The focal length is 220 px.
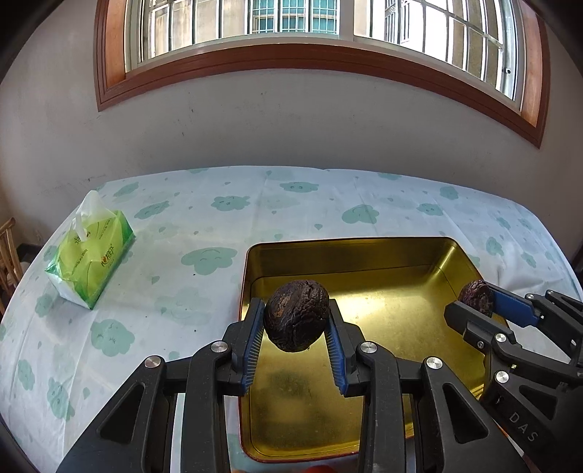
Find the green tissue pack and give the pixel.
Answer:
(91,255)

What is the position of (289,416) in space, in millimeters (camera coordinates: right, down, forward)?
(-2, 130, 135)

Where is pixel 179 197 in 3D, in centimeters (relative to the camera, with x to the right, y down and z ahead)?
(-20.6, -9.0, 36.5)

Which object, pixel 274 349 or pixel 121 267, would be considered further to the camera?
pixel 121 267

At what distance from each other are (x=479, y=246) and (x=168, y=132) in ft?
2.557

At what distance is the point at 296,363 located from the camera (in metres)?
0.170

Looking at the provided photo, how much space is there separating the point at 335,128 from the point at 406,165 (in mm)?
225

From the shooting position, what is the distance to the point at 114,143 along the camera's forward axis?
0.509m

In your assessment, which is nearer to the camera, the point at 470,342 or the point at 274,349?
the point at 470,342

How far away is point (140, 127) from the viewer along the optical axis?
0.487 metres

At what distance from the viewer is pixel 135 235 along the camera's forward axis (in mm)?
287

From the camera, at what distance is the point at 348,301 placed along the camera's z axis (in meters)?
0.217

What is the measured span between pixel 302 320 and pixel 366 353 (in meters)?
0.033

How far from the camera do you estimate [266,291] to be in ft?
0.735

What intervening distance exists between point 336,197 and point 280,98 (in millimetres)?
304

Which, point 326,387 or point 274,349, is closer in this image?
point 326,387

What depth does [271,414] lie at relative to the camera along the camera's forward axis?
0.136 metres

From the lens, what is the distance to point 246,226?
304 mm
